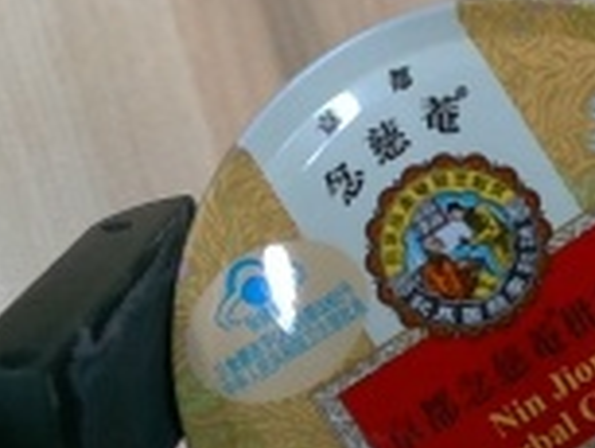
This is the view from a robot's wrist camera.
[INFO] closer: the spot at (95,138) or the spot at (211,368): spot at (211,368)
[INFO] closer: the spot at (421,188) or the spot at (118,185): spot at (421,188)
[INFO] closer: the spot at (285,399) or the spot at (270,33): spot at (285,399)
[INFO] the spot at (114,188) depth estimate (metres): 0.220
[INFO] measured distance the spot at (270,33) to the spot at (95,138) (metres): 0.051
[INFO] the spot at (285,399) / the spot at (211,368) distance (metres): 0.007
